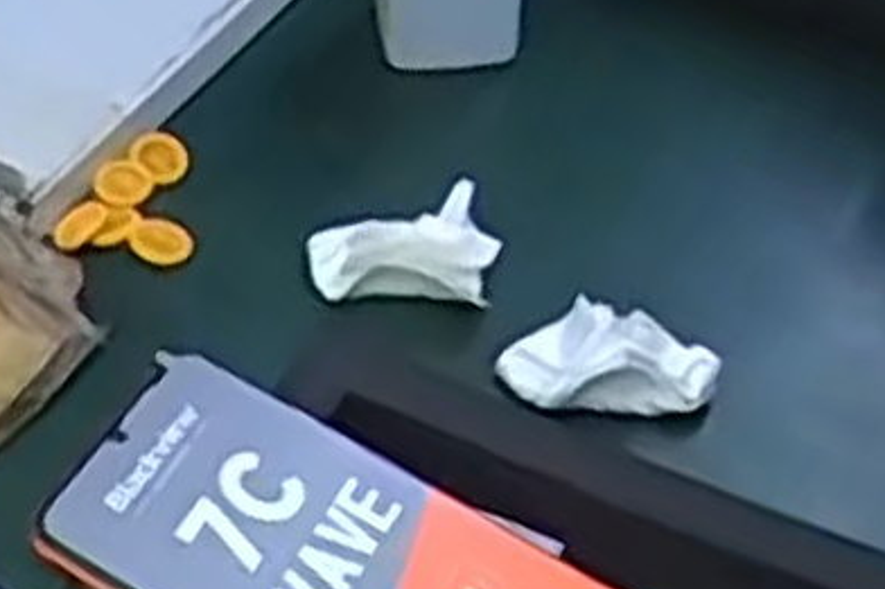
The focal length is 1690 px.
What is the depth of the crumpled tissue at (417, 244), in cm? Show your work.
Edges: (305, 243), (501, 243)
Physical span: about 6.3 cm
Span in the image = 501 - 305 = 196 px
Depth = focal length * physical span / span in the image = 1690 * 6.3 / 196 = 54.3 cm
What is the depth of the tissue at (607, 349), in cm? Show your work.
Edges: (496, 359), (720, 373)
Physical span: about 6.7 cm
Span in the image = sqrt((720 - 496)^2 + (373 - 359)^2) = 224 px
Depth = focal length * physical span / span in the image = 1690 * 6.7 / 224 = 50.5 cm
